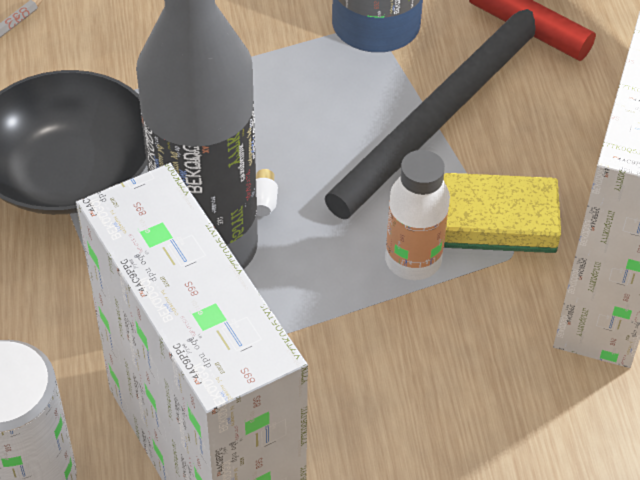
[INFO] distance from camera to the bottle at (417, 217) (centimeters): 104.3
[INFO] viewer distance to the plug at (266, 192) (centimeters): 112.4
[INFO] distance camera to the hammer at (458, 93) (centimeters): 118.7
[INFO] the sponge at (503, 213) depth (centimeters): 111.0
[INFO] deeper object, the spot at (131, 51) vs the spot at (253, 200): spot at (131, 51)
